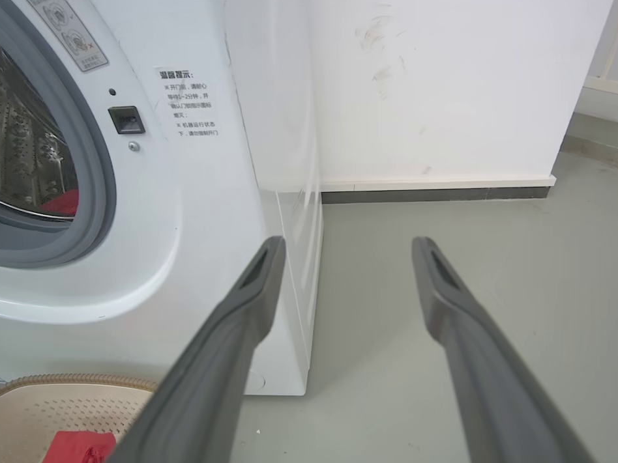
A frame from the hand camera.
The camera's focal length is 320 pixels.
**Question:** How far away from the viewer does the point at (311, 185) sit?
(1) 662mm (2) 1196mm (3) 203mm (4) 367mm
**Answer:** 1

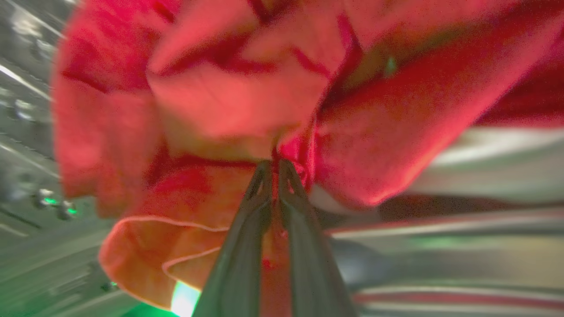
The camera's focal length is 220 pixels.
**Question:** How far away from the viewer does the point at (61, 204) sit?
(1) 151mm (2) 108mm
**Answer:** 1

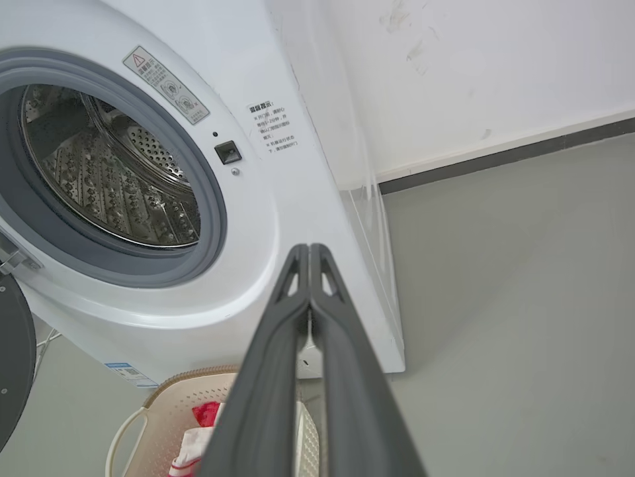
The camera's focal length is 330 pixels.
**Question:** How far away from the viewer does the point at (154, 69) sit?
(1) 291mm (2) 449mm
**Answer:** 1

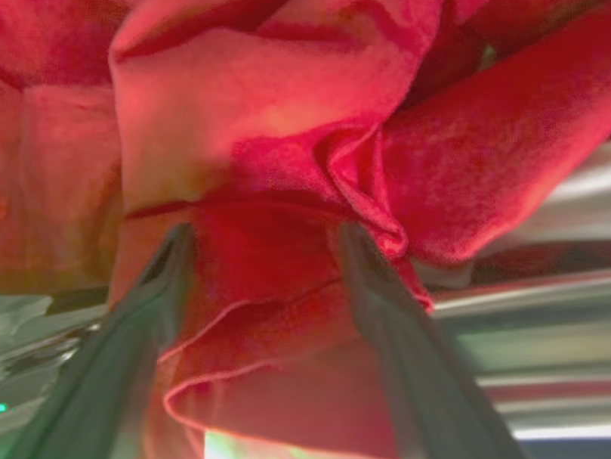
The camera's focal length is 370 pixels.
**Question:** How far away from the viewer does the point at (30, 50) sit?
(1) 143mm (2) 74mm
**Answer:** 1

